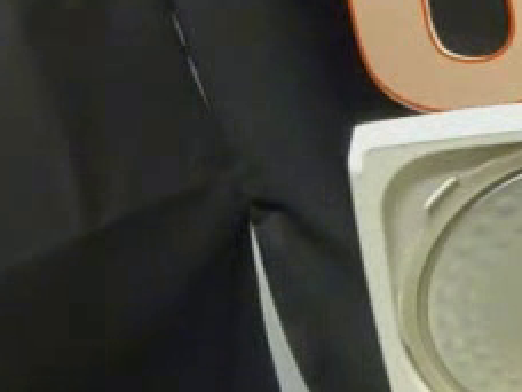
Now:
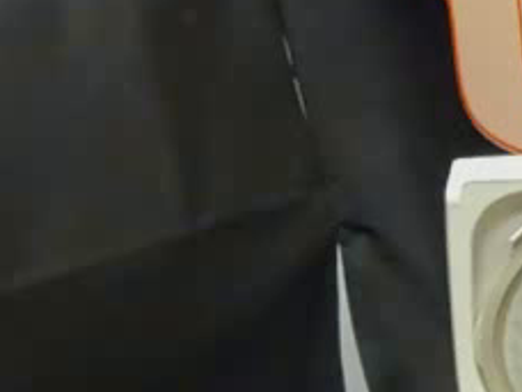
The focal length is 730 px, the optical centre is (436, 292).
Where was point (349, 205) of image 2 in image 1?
[256, 183]
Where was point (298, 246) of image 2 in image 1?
[208, 231]
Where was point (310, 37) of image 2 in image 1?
[200, 14]
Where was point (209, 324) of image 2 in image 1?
[127, 322]
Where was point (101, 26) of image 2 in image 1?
out of view
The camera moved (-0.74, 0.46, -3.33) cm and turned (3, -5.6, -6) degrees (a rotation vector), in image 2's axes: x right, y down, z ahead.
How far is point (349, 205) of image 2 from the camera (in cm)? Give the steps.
Match in image 1: (256, 183)
Lens distortion: too large to triangulate
Depth ≈ 107.8 cm
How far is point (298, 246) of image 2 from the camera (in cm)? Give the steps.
Match in image 1: (208, 231)
Lens distortion: too large to triangulate
Depth ≈ 102.6 cm
